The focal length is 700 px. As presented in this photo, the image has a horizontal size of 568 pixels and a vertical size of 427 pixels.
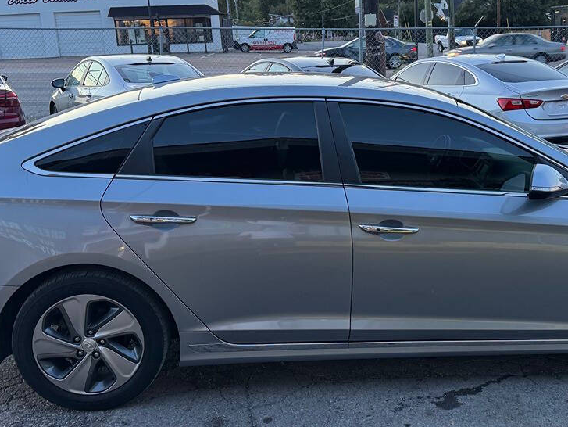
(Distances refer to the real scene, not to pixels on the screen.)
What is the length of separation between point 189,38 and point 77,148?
109 ft

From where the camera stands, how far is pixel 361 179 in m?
3.50

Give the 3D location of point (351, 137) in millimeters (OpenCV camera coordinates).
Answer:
(351, -392, 3569)

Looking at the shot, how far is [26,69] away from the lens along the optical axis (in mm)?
27718

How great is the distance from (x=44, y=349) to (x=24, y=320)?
178 millimetres

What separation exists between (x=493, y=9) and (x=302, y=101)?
64.4m

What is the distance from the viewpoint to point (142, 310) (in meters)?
3.47

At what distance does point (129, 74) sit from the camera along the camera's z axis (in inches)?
438

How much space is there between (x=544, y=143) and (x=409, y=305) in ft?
3.76

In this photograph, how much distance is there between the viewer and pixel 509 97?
8.96 meters

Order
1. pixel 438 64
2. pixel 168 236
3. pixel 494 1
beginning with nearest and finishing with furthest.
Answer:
pixel 168 236
pixel 438 64
pixel 494 1

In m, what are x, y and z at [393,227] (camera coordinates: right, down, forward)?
(0.54, 0.07, 3.40)

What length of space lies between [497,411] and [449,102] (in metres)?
1.63

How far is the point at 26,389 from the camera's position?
393 centimetres

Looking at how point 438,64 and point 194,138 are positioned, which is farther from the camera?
point 438,64

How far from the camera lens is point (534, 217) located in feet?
11.3

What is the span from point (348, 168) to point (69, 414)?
1.87m

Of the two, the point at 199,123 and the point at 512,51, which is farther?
the point at 512,51

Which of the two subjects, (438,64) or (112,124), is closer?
(112,124)

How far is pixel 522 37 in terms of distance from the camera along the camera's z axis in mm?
28902

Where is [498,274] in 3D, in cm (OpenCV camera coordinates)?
(109, 31, 346)

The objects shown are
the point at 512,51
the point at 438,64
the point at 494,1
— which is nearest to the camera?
the point at 438,64

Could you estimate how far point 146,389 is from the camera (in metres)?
3.72
